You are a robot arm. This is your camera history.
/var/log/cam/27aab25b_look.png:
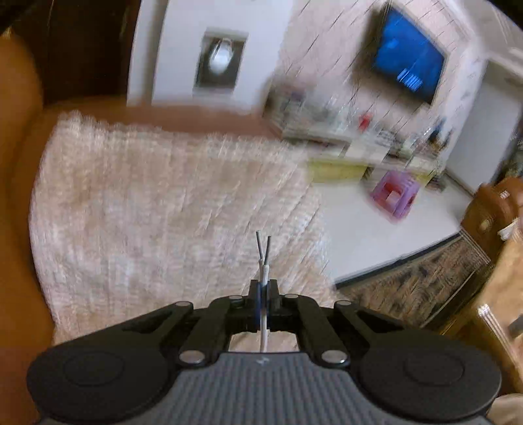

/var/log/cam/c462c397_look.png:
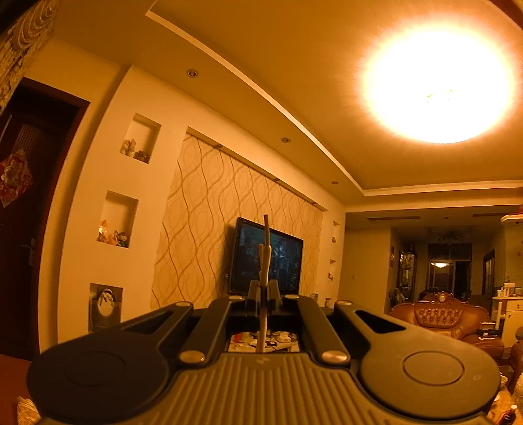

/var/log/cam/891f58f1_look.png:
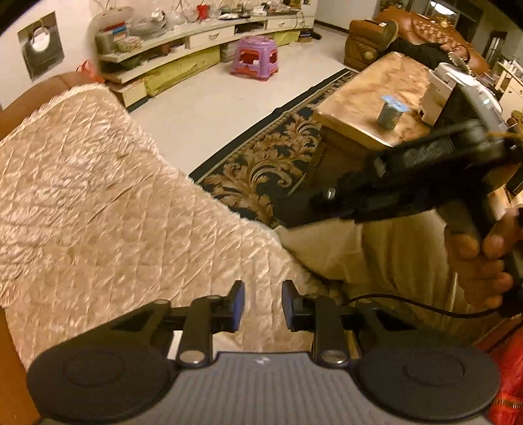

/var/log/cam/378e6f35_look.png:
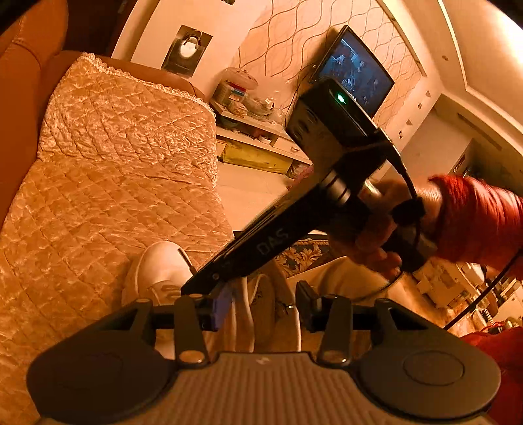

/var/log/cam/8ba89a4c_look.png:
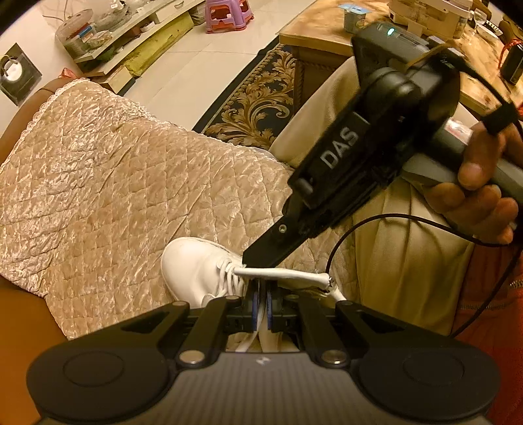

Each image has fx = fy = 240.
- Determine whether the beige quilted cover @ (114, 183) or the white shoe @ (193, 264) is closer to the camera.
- The white shoe
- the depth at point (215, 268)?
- 0.27 m
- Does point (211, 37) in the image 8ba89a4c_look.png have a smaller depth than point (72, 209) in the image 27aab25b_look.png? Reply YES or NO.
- NO
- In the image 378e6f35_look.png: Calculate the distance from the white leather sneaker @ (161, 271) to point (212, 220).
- 0.26 m
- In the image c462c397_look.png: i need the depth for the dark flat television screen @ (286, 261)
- 2.70 m
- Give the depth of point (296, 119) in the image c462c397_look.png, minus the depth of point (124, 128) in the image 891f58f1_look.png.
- 1.83 m
